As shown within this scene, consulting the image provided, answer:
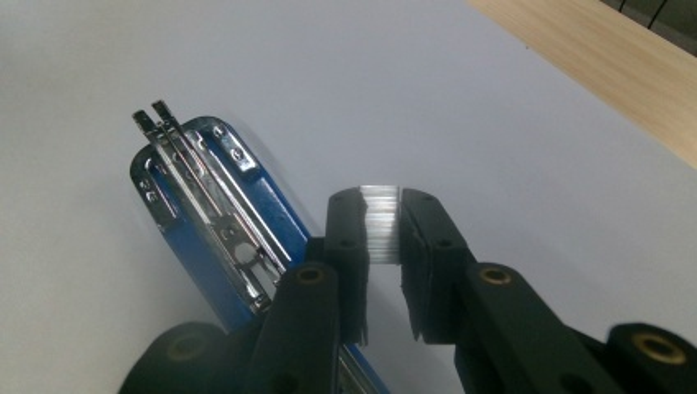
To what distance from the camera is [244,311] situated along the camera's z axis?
148 mm

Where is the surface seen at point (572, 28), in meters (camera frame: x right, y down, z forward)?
(0.162, -0.121, 0.255)

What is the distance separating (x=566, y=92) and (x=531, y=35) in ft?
0.244

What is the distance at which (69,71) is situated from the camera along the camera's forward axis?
0.226m

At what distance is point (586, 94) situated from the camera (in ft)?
0.669

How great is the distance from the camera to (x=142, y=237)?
0.579 ft

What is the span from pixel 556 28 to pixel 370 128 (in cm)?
17.1

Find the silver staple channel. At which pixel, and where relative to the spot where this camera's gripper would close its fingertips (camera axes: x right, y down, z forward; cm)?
(204, 210), offset (-6.8, 0.0, 3.6)

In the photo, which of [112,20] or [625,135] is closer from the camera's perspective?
[625,135]

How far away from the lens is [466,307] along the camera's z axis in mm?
68

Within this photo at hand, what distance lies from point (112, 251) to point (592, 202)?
0.238m

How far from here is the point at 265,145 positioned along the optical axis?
0.197 metres

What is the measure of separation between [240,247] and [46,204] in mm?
126

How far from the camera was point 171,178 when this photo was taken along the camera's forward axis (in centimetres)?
15.9

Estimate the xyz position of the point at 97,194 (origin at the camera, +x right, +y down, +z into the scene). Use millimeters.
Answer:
(-132, -1, 188)

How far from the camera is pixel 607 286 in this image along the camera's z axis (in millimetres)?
159

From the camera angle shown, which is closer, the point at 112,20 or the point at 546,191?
the point at 546,191

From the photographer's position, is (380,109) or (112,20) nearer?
(380,109)
